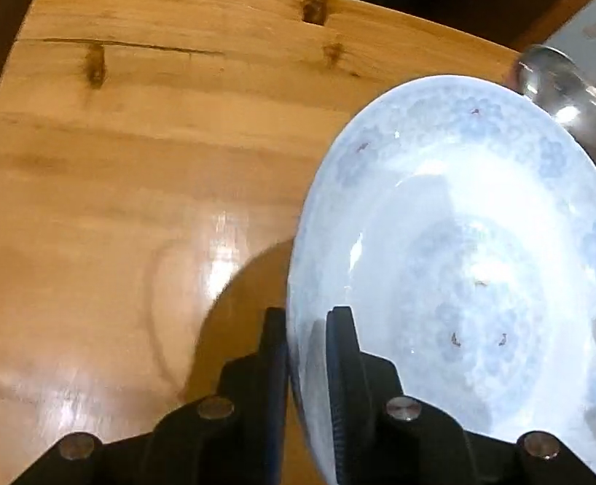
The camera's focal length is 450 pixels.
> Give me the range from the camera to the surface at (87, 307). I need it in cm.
~23.6 cm
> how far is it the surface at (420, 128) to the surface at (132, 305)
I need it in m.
~0.183 m
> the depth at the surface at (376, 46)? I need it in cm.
~33.8 cm
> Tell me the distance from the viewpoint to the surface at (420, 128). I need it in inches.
~6.1 in
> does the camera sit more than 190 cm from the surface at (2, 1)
No
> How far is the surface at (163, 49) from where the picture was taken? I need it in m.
~0.285 m
